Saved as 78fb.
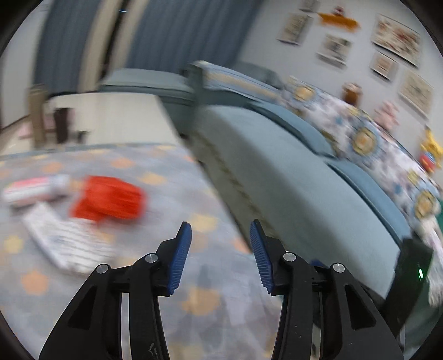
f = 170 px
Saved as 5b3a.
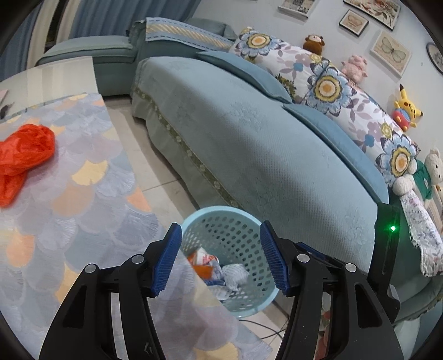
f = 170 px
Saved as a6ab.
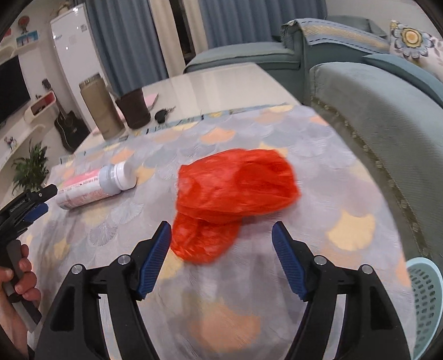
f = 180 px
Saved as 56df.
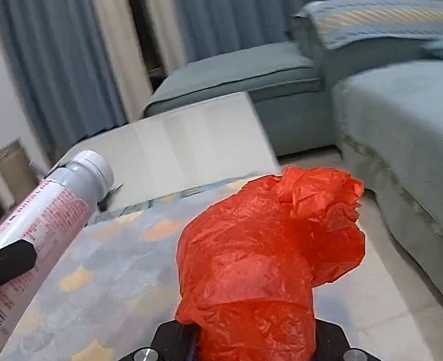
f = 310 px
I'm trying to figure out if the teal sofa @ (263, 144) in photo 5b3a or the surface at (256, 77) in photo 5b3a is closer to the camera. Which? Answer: the teal sofa @ (263, 144) in photo 5b3a
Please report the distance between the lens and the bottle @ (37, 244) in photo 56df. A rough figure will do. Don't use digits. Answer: six inches
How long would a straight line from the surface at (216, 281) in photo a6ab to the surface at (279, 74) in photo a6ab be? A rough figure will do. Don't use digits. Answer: forty-five inches
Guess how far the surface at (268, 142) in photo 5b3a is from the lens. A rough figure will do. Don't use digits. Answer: seventeen inches
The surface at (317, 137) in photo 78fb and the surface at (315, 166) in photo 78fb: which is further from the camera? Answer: the surface at (317, 137) in photo 78fb
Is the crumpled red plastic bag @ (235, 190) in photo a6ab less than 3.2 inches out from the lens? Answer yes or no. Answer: no
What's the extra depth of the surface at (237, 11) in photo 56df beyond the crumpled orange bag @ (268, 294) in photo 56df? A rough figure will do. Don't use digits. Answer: seventy-four inches
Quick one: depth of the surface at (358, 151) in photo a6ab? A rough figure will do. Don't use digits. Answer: twenty inches
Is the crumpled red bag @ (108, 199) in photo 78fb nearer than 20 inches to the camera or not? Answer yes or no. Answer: yes
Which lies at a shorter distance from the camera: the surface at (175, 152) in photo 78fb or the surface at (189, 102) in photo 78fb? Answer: the surface at (175, 152) in photo 78fb
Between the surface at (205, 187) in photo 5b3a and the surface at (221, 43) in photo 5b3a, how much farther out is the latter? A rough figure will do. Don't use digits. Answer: thirteen inches
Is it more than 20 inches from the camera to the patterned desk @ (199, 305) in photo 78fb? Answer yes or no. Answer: no
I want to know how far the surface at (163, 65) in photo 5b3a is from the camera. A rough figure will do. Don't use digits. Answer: twenty-four inches
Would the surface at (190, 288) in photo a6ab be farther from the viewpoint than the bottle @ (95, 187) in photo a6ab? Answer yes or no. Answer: no
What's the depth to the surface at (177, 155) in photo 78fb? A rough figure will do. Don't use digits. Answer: eighteen inches
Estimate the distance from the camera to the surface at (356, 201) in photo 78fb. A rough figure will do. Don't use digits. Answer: twenty-two inches
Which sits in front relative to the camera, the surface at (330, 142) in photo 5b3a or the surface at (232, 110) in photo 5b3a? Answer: the surface at (232, 110) in photo 5b3a
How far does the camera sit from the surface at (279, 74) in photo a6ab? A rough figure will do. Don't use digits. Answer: thirty-six inches
